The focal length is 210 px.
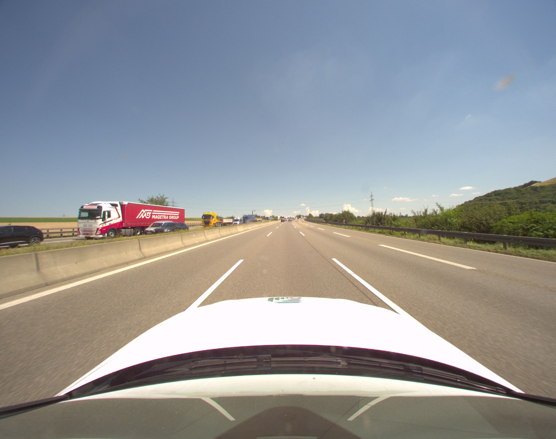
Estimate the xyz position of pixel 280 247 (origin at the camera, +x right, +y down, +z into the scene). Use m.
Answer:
(-0.06, 1.62, 11.58)

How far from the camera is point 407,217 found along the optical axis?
23466mm

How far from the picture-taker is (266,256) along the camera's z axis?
8919mm

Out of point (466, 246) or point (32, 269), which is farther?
point (466, 246)

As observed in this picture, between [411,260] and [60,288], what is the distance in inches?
401

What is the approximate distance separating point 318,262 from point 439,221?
1506 cm

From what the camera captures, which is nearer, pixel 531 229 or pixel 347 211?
pixel 531 229

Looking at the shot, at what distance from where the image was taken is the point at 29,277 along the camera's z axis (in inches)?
189

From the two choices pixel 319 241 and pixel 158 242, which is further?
pixel 319 241

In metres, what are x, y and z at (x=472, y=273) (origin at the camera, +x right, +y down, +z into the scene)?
(5.27, 1.49, 5.74)

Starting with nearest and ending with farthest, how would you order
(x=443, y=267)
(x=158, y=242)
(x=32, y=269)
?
(x=32, y=269) < (x=443, y=267) < (x=158, y=242)

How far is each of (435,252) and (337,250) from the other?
425cm

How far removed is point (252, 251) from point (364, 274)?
5.80 metres

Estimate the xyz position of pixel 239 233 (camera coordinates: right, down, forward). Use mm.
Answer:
(-4982, 1763, 24630)

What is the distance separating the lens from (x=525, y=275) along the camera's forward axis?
18.1 ft

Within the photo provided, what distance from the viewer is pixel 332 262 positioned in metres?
7.37

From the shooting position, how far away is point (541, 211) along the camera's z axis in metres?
11.3

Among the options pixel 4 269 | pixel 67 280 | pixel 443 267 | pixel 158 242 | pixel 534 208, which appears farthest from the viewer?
pixel 534 208

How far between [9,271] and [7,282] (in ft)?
0.79

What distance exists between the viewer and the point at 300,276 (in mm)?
5592

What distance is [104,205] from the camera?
68.9 feet

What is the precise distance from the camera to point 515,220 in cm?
1212

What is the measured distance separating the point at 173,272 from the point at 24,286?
2927 millimetres
